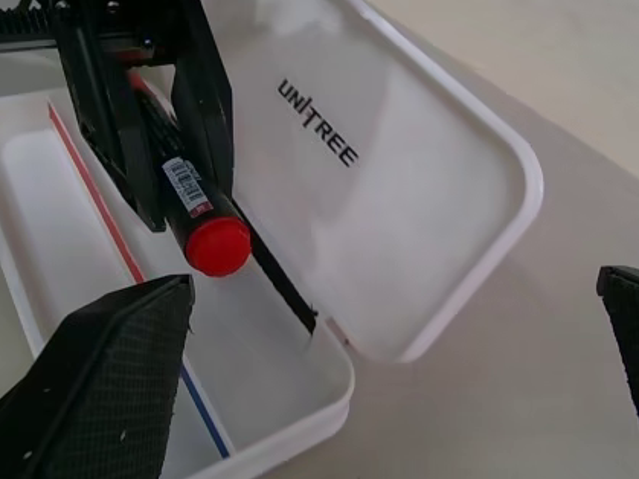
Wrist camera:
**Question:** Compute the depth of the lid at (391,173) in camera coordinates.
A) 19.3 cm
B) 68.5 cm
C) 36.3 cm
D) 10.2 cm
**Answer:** A

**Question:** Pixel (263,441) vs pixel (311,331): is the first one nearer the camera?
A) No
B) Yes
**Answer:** B

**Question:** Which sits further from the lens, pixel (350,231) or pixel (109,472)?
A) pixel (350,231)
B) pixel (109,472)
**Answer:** A

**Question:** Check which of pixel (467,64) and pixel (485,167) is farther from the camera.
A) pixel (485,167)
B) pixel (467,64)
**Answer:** B

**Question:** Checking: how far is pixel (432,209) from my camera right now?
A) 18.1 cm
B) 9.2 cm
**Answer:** A

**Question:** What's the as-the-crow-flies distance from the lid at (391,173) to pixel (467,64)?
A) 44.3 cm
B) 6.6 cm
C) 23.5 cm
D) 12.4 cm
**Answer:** C

